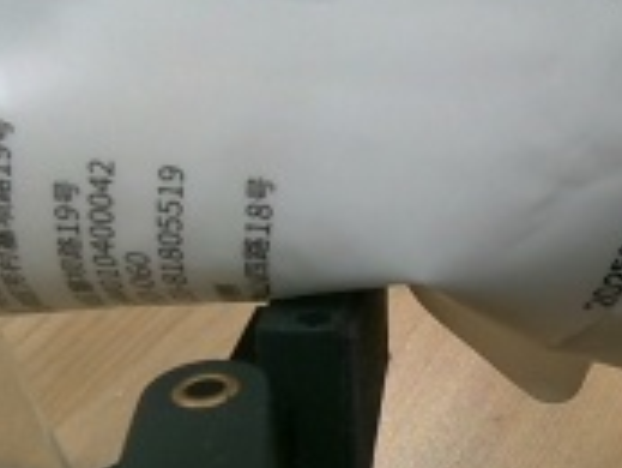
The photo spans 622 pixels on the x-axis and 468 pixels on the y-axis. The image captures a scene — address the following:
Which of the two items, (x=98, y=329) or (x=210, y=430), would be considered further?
(x=98, y=329)

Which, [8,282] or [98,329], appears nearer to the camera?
[8,282]

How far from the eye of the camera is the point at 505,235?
6.4 centimetres

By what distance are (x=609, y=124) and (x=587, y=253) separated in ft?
0.04

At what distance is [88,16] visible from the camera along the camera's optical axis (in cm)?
6.5

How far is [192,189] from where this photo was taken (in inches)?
2.56

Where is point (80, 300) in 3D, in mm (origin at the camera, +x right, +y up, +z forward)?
(-20, -6, 74)

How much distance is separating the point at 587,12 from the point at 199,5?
31mm

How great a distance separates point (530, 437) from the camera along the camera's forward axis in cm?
17.3

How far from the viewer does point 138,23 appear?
0.06m

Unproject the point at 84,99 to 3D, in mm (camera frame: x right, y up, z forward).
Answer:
(-17, 11, 65)

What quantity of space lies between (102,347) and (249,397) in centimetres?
15.9

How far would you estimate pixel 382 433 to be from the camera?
0.18 m

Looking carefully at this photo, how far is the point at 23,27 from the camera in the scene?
0.217 feet

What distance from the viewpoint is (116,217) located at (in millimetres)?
66

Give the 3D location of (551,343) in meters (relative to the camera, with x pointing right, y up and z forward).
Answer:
(0.024, -0.011, 0.076)

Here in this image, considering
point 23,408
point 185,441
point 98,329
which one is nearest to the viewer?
point 185,441

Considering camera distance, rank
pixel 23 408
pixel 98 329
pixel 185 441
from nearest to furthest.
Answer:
pixel 185 441 → pixel 23 408 → pixel 98 329

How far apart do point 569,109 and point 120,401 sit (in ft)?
0.53

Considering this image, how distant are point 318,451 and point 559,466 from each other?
115 mm

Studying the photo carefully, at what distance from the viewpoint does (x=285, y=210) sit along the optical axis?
64 millimetres
